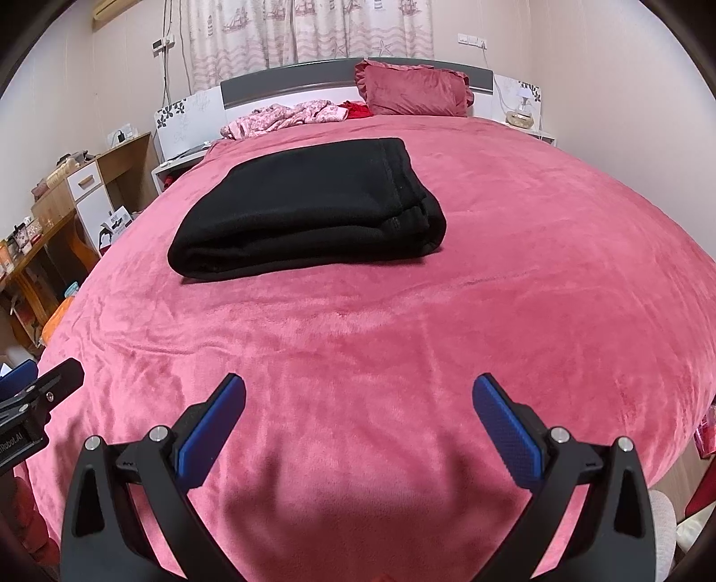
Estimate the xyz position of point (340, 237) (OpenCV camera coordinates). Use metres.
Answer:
(-0.014, -0.053, 0.232)

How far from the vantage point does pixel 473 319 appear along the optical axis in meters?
0.203

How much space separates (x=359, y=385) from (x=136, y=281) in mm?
325

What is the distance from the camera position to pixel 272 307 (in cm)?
22.6

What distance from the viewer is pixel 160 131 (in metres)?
1.231

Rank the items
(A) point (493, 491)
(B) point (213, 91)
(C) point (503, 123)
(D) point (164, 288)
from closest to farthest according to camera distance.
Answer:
(A) point (493, 491), (D) point (164, 288), (B) point (213, 91), (C) point (503, 123)

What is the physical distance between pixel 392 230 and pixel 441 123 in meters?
1.130

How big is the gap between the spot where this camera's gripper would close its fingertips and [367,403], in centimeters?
4.7

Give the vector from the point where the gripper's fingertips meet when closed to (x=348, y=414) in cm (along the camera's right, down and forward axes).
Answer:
(-0.6, 3.6, 3.2)

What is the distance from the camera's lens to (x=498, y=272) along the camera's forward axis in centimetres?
23.8

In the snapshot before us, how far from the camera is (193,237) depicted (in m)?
0.230

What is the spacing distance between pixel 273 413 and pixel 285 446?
0.082ft

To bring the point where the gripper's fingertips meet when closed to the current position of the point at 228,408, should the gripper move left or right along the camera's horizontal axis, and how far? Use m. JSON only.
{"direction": "left", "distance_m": 0.051}

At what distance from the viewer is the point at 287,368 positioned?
187mm

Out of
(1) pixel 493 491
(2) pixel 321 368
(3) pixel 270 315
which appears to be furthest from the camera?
(3) pixel 270 315

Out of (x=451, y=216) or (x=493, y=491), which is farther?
(x=451, y=216)

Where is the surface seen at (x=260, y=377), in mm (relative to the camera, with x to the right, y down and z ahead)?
(-69, 56, 184)

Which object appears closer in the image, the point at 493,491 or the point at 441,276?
the point at 493,491

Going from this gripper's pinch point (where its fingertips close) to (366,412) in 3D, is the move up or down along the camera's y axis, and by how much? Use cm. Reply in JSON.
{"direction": "down", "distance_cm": 3.4}

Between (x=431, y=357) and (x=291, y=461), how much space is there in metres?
0.116

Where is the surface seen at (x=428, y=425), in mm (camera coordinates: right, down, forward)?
(44, 77, 151)

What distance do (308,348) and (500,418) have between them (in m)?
0.145

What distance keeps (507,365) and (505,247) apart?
15.4 cm

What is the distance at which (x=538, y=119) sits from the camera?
1413 millimetres

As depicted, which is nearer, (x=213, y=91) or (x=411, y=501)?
(x=411, y=501)

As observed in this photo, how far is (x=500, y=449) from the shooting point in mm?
79

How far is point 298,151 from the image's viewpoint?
0.332 m
